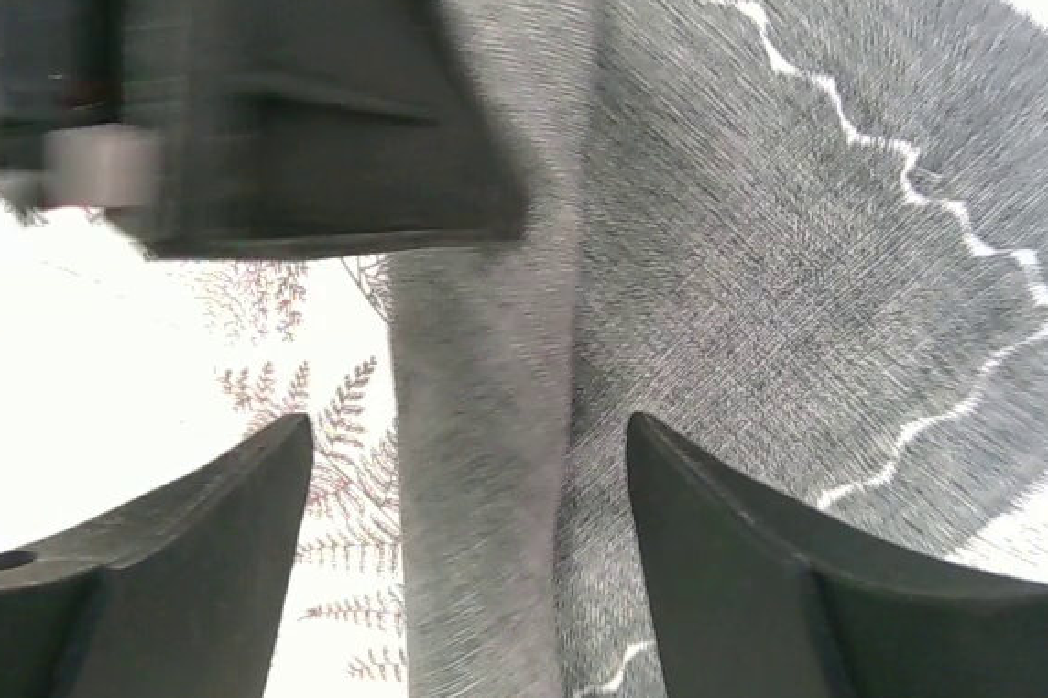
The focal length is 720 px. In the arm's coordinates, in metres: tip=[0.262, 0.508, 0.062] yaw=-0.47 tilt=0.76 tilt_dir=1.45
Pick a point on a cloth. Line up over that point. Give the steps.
Cloth: at (775, 101)
Where the gripper would land: (486, 413)
Offset right in the image ≈ 0.058 m
Offset up in the image ≈ 0.069 m
Image right, in the arm's axes = (cos(yaw), sin(yaw)) = (cos(-0.47), sin(-0.47)) = (0.892, -0.453)
Image up, in the arm's axes = (-sin(yaw), cos(yaw)) = (0.453, 0.892)
Move = offset right × image right + offset up × image up = 0.058 × (0.892, -0.453) + 0.069 × (0.453, 0.892) = (0.083, 0.035) m
Target = tip + move = (0.262, 0.508) + (0.083, 0.035) = (0.345, 0.543) m
Length of the move = √(0.083² + 0.035²) = 0.090 m
Lined up to begin with (within 0.02 m)? 0.090 ≥ 0.02, so no
